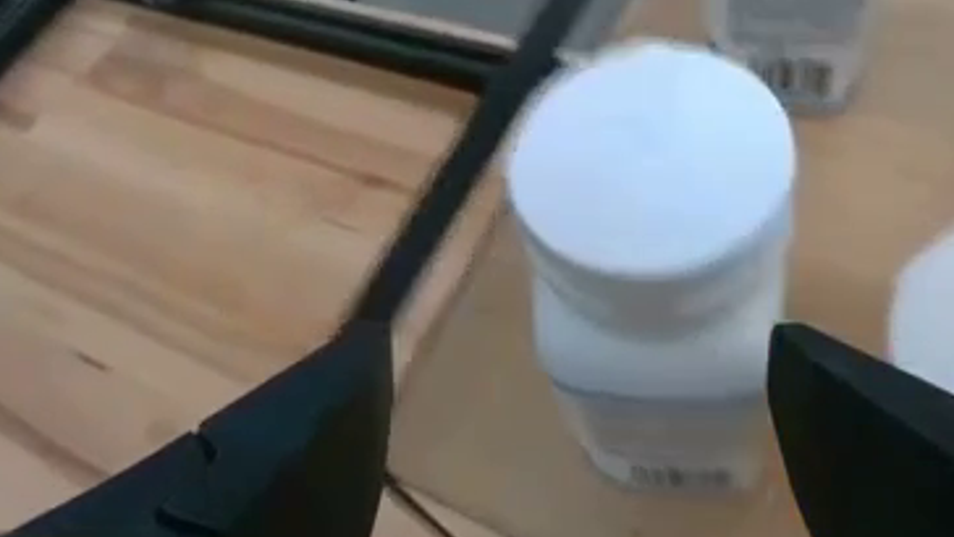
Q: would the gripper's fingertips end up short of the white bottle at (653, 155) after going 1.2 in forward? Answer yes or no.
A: No
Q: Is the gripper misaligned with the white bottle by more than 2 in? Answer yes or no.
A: No
